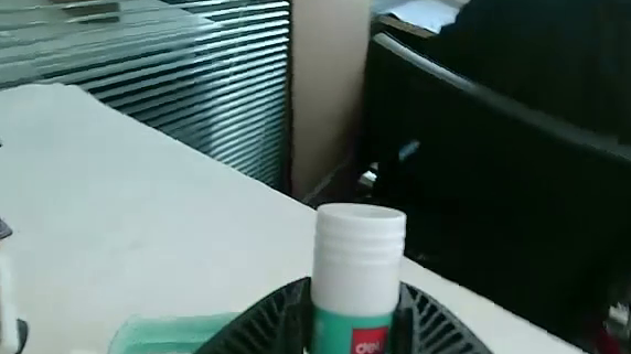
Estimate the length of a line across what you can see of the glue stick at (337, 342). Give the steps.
Physical span ≈ 1.9 cm
Edge pixels: (311, 340), (386, 346)
Span in pixels = √((386 - 311)² + (346 - 340)²) = 75 px
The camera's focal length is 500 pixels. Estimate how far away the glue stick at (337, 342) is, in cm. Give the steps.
Depth = focal length × physical span / span in pixels = 500 × 1.9 / 75 = 12.7 cm
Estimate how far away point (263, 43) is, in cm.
122.7
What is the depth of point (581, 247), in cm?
75.6
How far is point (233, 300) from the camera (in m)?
0.487
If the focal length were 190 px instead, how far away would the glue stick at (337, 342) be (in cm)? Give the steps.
Depth = focal length × physical span / span in pixels = 190 × 1.9 / 75 = 4.8 cm
